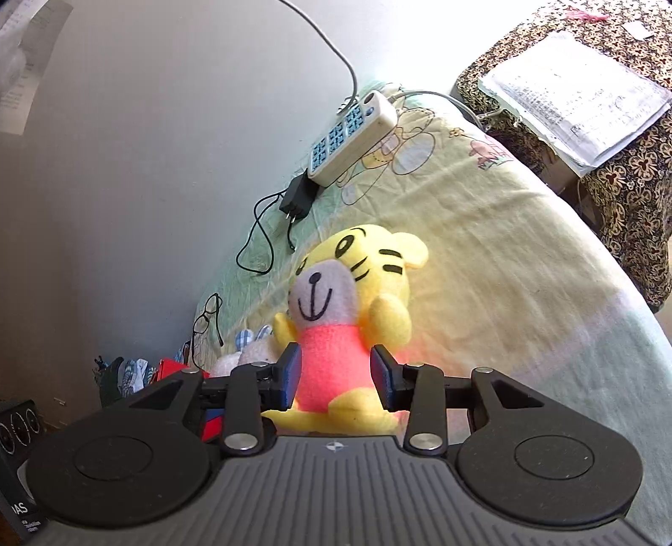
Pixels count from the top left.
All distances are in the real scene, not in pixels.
**Work out how far the spot at 331,261 is from the spot at 504,213.**
about 143 mm

**How far off is the spot at 331,261 from whoever took this picture?**
about 242 mm

**Depth of the spot at 504,213 from the viewer?**
about 221 mm

